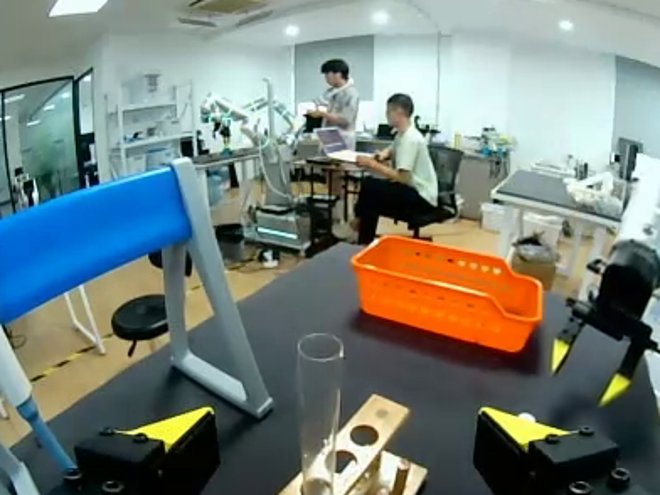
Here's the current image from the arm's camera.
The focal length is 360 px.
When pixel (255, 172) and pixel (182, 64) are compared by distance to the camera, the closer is pixel (182, 64).
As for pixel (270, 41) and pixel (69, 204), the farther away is pixel (270, 41).
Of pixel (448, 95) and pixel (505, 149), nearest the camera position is pixel (505, 149).
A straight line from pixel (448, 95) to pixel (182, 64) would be 12.9 feet long.
